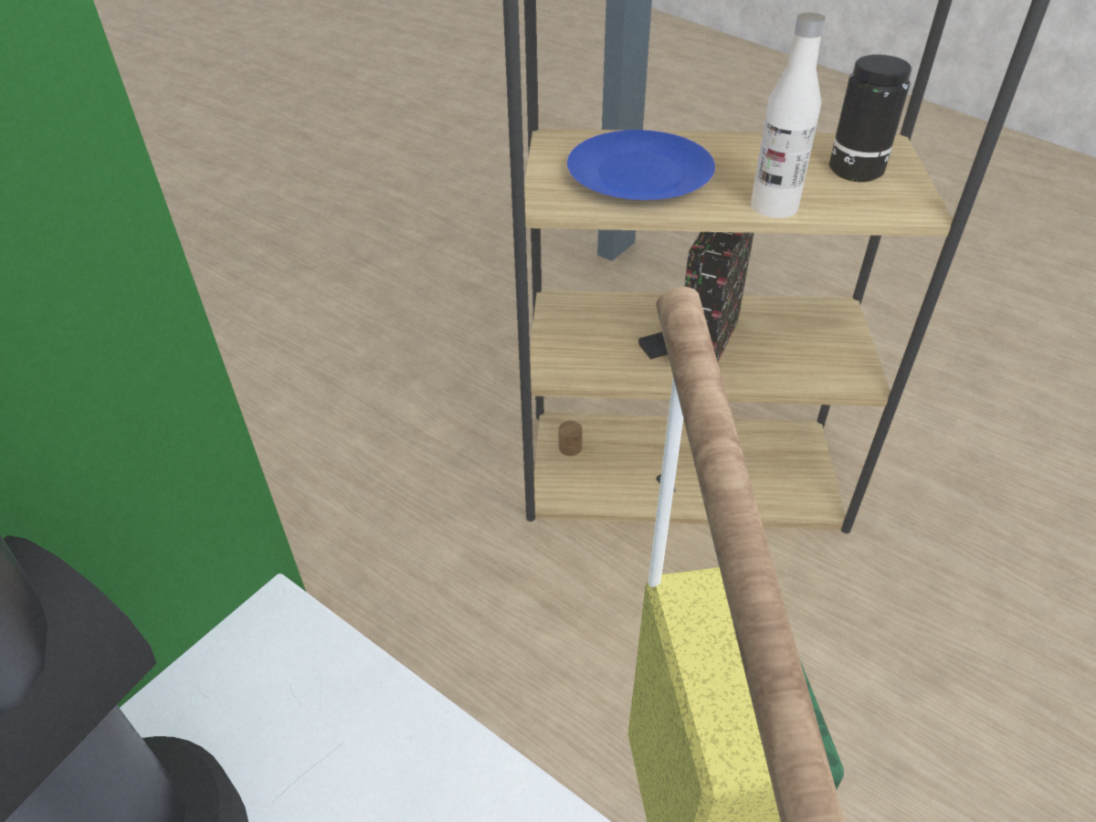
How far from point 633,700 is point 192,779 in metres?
0.210

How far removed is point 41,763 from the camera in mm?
244

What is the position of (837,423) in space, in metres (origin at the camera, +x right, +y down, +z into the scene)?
(0.561, 0.024, 1.637)

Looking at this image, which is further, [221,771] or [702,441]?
[221,771]

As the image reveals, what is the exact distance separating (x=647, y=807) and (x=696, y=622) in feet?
0.263

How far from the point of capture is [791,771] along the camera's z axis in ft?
0.378

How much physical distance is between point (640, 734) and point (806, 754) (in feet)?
0.455

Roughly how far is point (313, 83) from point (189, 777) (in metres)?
2.874

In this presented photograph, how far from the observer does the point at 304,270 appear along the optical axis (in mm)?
2038

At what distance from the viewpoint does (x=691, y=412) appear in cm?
14.6

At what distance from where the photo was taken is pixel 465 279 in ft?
6.580

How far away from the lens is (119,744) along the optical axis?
0.287 meters

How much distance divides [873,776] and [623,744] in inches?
13.34

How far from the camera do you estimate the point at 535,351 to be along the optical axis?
52.34 inches

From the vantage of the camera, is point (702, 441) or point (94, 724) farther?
point (94, 724)

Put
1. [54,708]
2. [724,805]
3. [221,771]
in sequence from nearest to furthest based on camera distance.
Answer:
[724,805]
[54,708]
[221,771]

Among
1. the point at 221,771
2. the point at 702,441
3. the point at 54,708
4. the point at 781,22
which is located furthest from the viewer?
the point at 781,22

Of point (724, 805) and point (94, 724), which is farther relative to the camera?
point (94, 724)

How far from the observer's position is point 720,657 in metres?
0.196

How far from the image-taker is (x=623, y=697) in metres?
1.229

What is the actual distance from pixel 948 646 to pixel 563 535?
0.621m

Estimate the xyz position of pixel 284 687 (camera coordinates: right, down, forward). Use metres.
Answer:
(-0.130, 0.137, 0.418)

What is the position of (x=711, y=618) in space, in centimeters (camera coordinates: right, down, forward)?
(4.0, 5.0, 20.4)
